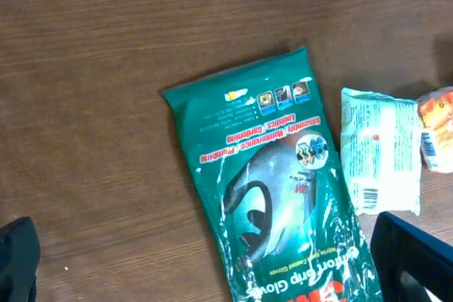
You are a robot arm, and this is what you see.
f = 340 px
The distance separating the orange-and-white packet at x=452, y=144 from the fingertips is 33.3 centimetres.
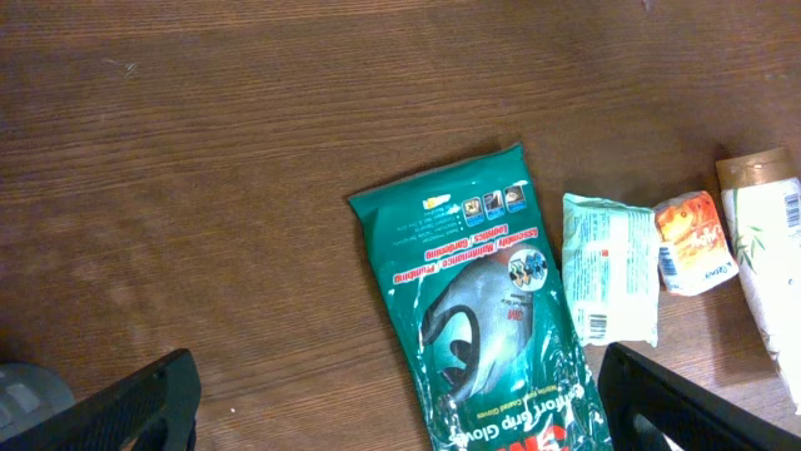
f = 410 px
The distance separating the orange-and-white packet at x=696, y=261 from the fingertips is 33.3 centimetres.
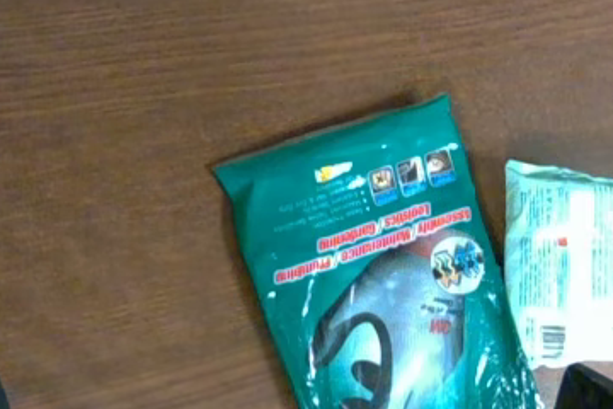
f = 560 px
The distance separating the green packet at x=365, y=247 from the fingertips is 21.0 centimetres.
